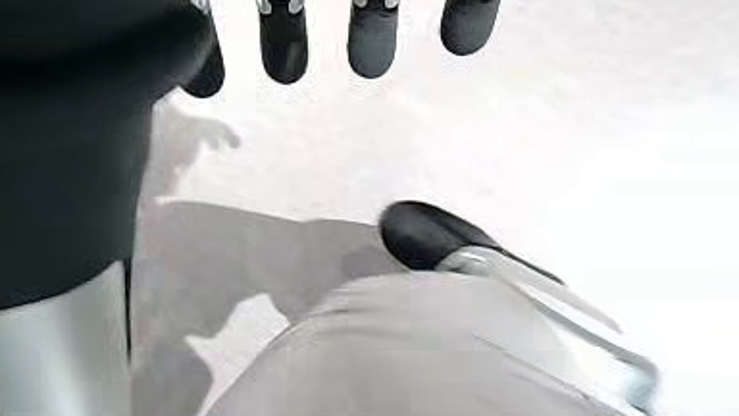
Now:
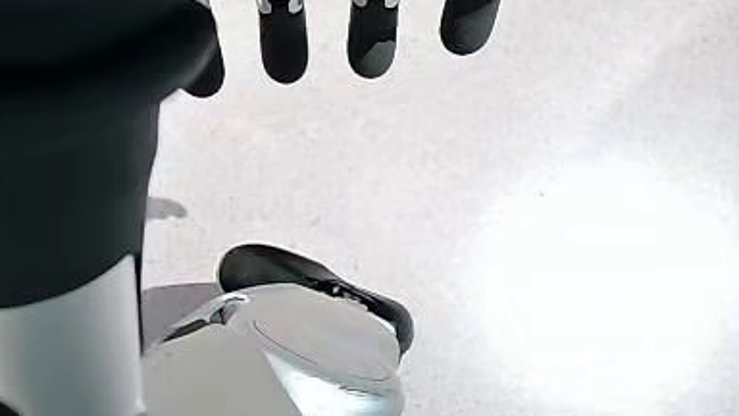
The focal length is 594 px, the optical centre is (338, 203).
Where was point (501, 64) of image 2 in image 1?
[701, 35]
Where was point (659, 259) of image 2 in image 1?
out of view
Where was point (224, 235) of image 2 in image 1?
[382, 183]
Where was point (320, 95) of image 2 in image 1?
[495, 51]
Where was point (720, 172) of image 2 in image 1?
out of view
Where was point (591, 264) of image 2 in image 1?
out of view
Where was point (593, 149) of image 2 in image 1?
out of view
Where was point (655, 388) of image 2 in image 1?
out of view
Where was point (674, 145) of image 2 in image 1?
out of view
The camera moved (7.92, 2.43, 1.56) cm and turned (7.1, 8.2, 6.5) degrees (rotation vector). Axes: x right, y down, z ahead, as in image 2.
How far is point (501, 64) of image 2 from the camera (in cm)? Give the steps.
Same point in image 1: (701, 35)
Lens distortion: small
With the camera's turn undone = (701, 35) rotated by (-7.1, -8.2, -6.5) degrees = (570, 90)
Disparity in x = 570 − 501 = 69 px
Pixels from centre = 570 − 338 = 232 px
Depth = (focal length × move right − pixels from centre × move ahead) ÷ disparity = (594 × 7.92 − 232 × 1.56) ÷ 69 = (4704.48 − 361.92) ÷ 69 = 4342.56 ÷ 69 = 62.9 cm
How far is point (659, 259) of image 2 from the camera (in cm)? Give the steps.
Same point in image 1: out of view, so can't triangulate
Depth by eye ≈ 58.1 cm
